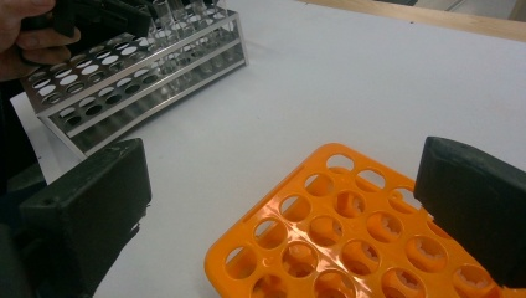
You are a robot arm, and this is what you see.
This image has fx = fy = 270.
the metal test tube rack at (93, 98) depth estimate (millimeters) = 305
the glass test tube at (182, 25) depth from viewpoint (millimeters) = 318
